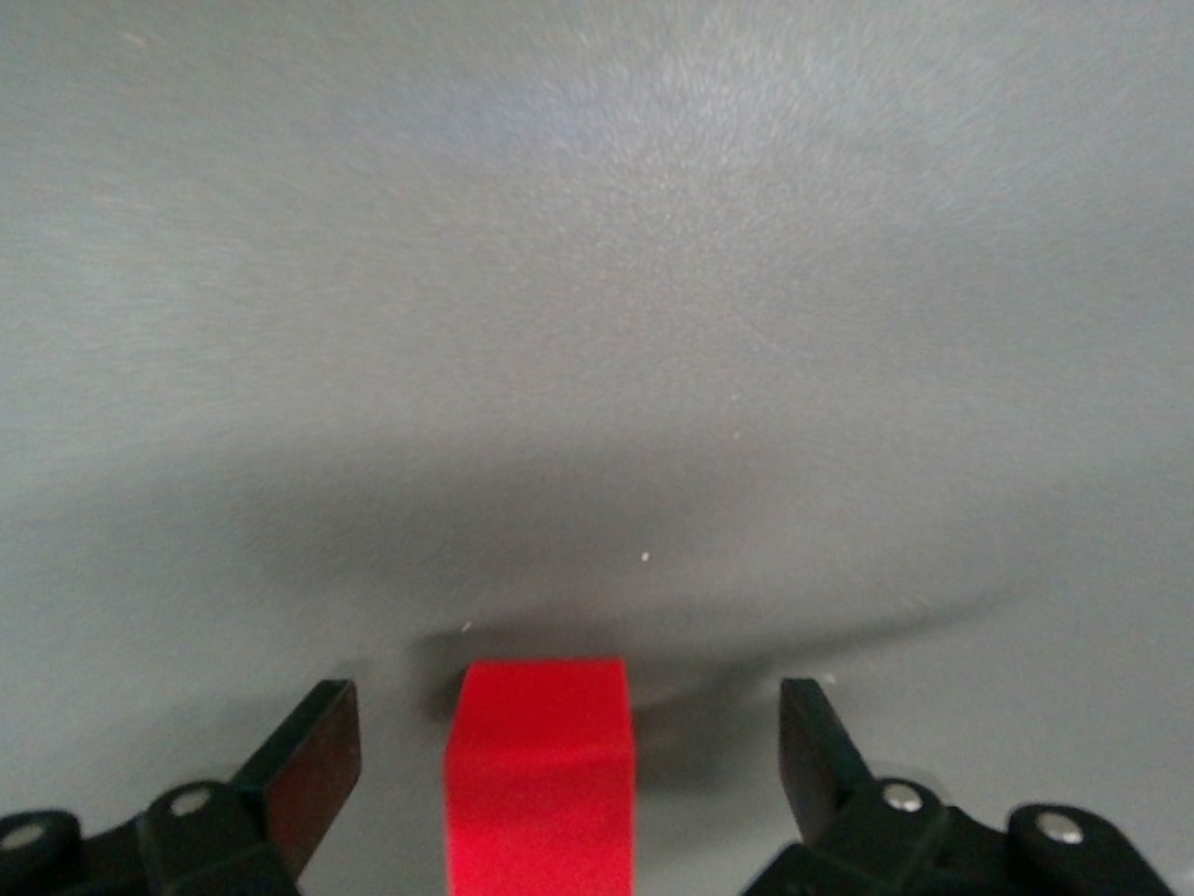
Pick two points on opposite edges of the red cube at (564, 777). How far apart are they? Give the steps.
Physical size ~ 3.2 cm
Edge pixels: (444, 777), (635, 777)
Size in the image = 635 - 444 = 191 px
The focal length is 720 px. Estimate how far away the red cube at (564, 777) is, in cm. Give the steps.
Distance from the camera = focal length * physical size / size in the image = 720 * 3.2 / 191 = 12.1 cm
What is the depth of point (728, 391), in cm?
14.6
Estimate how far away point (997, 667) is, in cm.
16.0
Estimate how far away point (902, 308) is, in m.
0.145
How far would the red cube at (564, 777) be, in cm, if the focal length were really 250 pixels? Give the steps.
Distance from the camera = focal length * physical size / size in the image = 250 * 3.2 / 191 = 4.2 cm
